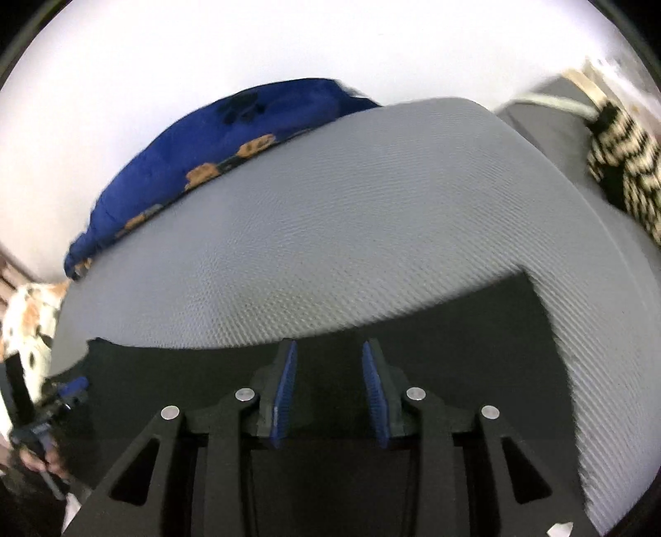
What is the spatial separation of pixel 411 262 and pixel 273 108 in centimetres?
28.6

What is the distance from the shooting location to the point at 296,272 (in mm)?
232

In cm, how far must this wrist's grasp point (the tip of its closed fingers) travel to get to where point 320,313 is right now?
7.6

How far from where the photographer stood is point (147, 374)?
0.220 metres

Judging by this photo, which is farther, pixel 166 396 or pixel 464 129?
pixel 464 129

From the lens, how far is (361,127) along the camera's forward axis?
0.331 metres

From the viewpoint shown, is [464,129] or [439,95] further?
[439,95]

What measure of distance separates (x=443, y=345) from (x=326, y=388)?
8.8 centimetres

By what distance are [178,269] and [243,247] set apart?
107mm

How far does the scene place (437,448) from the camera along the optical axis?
0.053 meters

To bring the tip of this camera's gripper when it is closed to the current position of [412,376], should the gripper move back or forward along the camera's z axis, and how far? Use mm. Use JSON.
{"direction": "forward", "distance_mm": 27}

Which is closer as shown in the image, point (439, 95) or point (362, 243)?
point (362, 243)

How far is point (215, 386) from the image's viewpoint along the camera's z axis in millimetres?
193

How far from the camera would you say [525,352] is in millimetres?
137

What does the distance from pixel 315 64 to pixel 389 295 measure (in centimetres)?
37.1

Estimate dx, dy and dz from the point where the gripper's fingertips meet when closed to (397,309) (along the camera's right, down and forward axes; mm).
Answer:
(50, -14, 58)

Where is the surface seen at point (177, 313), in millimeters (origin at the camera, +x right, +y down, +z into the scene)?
(-175, 39, 254)

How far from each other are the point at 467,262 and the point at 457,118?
10.53 inches

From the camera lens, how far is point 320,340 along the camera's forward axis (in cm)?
19.1

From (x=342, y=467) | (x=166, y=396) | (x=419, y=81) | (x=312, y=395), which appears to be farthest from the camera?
(x=419, y=81)

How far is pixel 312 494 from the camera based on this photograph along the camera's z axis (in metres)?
0.129

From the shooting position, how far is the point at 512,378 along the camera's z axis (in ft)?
0.431

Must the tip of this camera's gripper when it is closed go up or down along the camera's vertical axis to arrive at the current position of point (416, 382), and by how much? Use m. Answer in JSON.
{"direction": "down", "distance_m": 0.032}

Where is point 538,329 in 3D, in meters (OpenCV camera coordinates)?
(0.158, 0.038, 0.141)

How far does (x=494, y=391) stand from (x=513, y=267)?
4.05 inches

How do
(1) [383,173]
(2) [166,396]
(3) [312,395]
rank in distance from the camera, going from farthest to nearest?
(1) [383,173] → (2) [166,396] → (3) [312,395]

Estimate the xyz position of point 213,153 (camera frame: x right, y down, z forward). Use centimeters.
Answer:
(-17.1, -18.6, 31.4)
